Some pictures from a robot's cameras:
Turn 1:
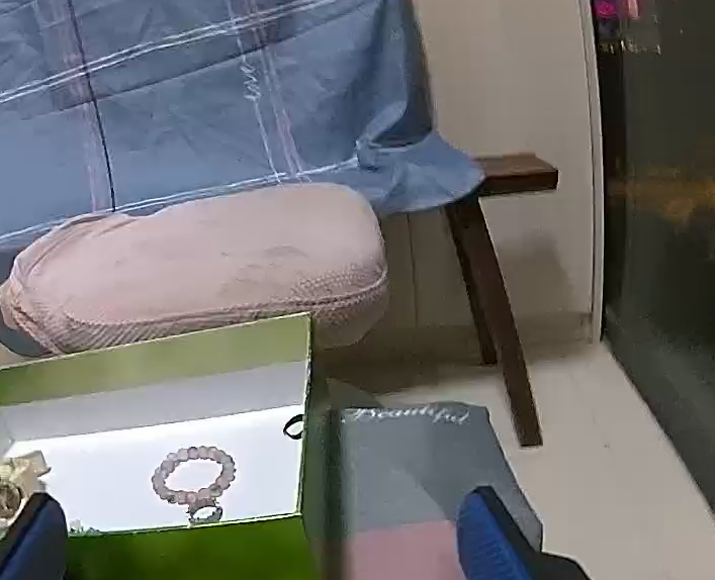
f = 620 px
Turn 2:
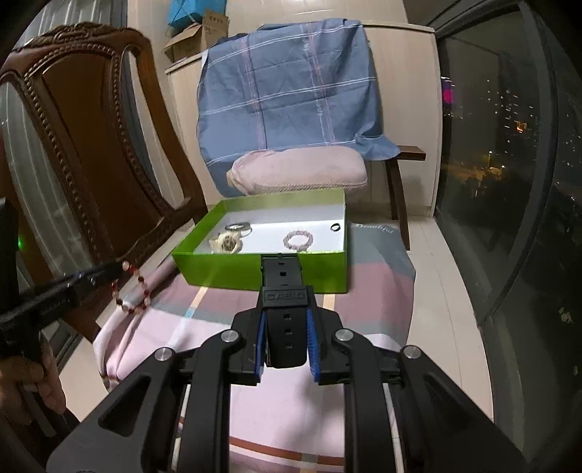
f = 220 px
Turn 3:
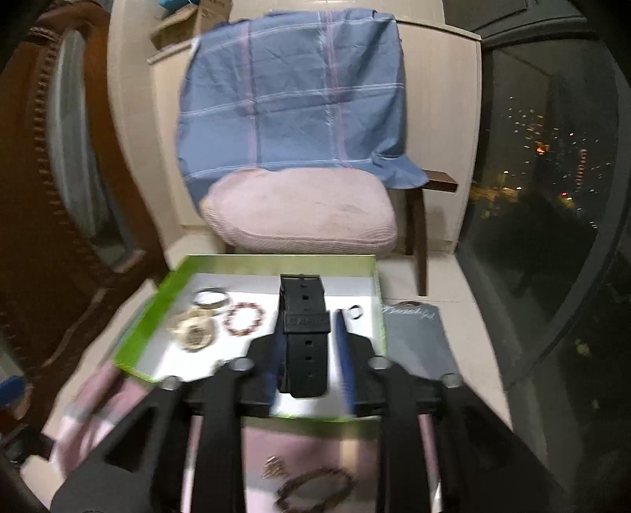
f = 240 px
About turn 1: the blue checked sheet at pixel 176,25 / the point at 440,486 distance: 0.966 m
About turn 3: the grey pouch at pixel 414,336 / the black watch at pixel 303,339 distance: 0.225 m
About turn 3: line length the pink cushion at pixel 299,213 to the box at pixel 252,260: 0.130 m
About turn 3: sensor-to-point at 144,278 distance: 0.301 m
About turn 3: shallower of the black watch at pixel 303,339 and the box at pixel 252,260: the black watch
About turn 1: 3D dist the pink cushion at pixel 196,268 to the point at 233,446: 0.196 m
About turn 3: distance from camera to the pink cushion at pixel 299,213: 0.412 m
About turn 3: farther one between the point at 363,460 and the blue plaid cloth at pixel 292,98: the blue plaid cloth at pixel 292,98
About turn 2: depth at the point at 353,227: 0.423 m
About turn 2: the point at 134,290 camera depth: 0.315 m
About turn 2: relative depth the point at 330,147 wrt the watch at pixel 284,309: 0.638 m
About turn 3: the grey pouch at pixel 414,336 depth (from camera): 0.274 m
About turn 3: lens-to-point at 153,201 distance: 1.105 m
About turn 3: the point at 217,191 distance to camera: 0.489 m
